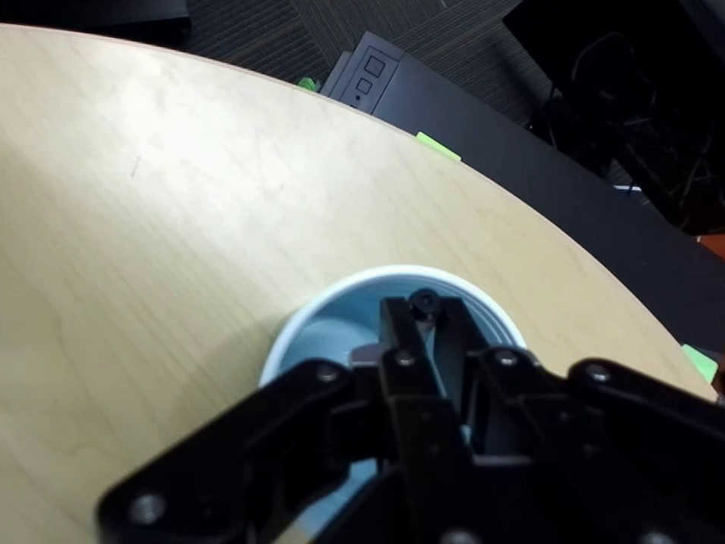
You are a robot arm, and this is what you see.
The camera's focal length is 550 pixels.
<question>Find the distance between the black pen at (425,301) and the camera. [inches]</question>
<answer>6.8</answer>
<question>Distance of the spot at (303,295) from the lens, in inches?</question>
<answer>11.7</answer>
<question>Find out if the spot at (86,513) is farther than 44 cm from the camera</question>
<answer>No</answer>
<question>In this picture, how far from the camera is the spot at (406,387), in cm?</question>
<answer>11.6</answer>
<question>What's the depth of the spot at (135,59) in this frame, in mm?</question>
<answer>267</answer>
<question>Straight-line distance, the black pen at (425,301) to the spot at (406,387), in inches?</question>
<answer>2.4</answer>
